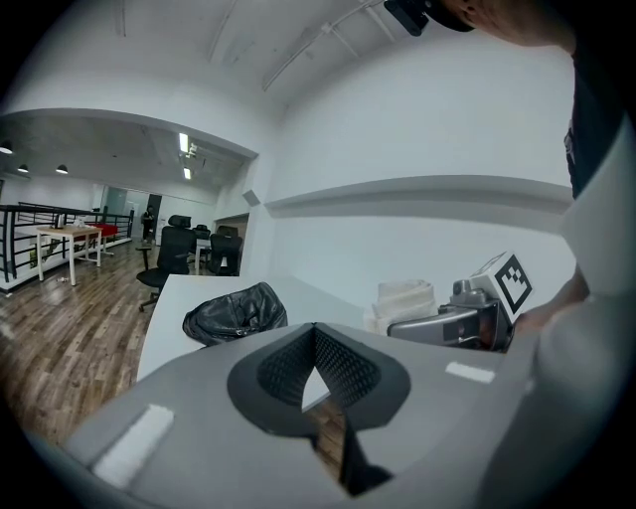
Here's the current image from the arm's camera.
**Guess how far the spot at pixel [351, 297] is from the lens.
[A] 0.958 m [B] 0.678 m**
A

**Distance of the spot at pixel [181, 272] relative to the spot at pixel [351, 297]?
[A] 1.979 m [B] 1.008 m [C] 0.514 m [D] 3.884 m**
A

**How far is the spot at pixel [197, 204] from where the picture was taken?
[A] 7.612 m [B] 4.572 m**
B

